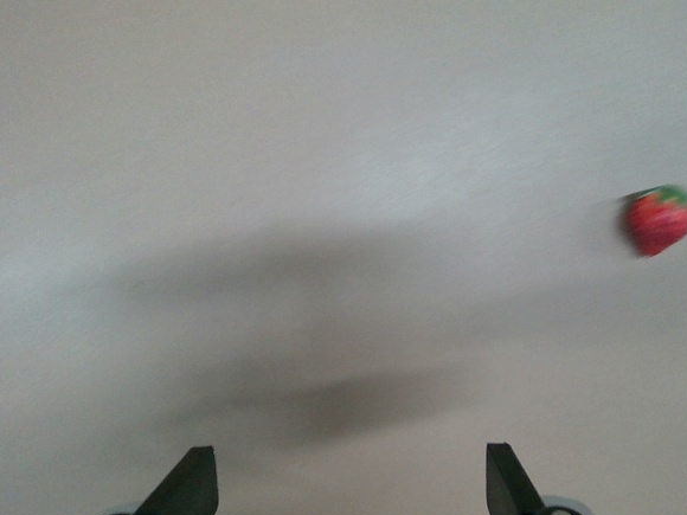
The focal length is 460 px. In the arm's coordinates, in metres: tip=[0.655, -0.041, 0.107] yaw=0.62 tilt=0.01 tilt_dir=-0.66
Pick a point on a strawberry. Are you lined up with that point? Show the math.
Strawberry: at (661, 216)
Where the gripper would land: (361, 363)
Gap right in the image ≈ 0.164 m
Gap up in the image ≈ 0.085 m
Image right, in the arm's axes = (cos(yaw), sin(yaw)) = (cos(0.62), sin(0.62)) = (0.814, 0.581)
Image up, in the arm's axes = (-sin(yaw), cos(yaw)) = (-0.581, 0.814)
Move = gap right × image right + gap up × image up = 0.164 × (0.814, 0.581) + 0.085 × (-0.581, 0.814) = (0.084, 0.164) m
Target = tip + move = (0.655, -0.041) + (0.084, 0.164) = (0.739, 0.123) m
Length of the move = √(0.084² + 0.164²) = 0.184 m
Lined up (within 0.02 m)? 0.184 ≥ 0.02, so no
